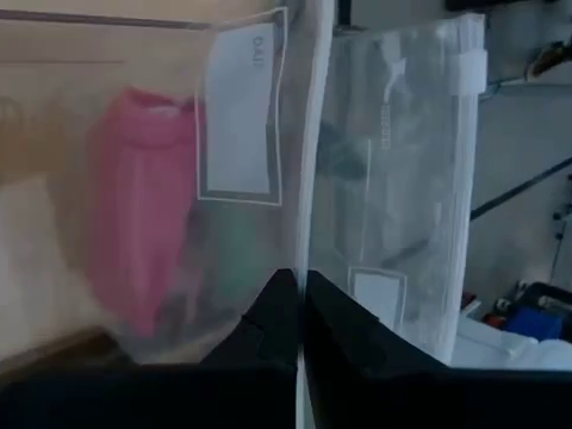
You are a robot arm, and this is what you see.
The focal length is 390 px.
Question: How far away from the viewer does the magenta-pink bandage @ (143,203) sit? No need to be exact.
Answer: 21 cm.

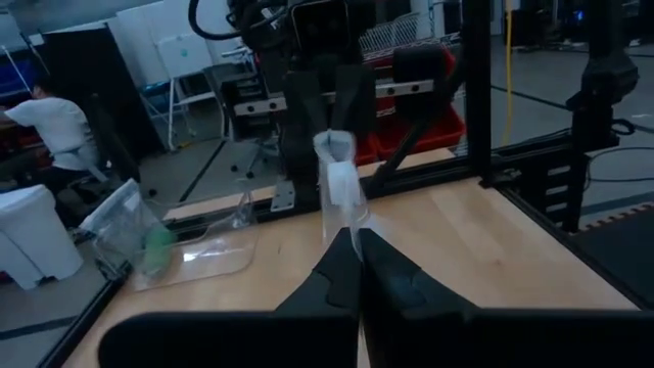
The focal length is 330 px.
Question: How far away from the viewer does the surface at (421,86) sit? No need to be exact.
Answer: 28 cm.

